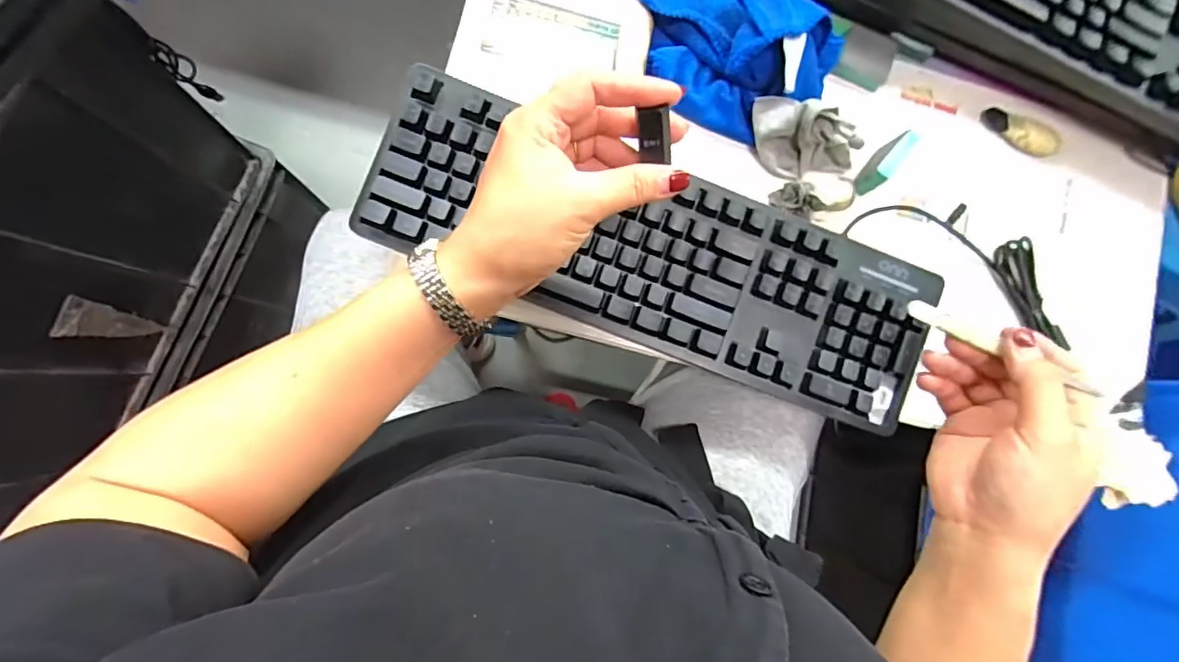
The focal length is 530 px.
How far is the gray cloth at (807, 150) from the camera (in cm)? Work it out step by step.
Opposite edges: (809, 99), (809, 218)
True size ≈ 9.2 cm
Apparent size = 218 - 99 = 119 px
Depth = focal length · true size / apparent size = 530 · 9.2 / 119 = 41.0 cm
